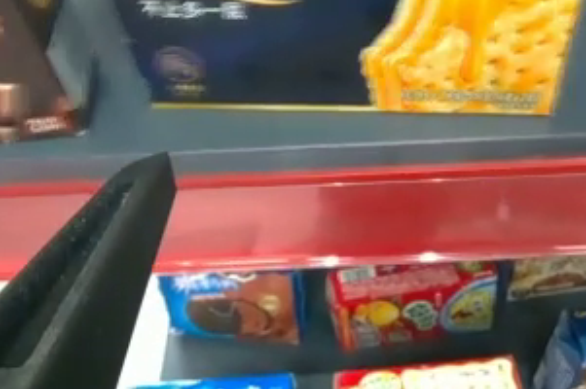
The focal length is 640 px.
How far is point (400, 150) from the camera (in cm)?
23.5
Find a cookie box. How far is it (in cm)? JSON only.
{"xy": [398, 304], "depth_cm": 56.2}
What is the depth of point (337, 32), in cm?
22.0
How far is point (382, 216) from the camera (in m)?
0.239
